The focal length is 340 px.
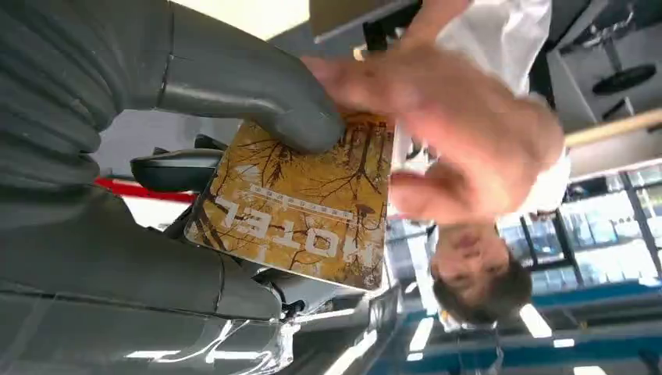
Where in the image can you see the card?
(300, 203)

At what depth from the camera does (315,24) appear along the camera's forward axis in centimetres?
26.2
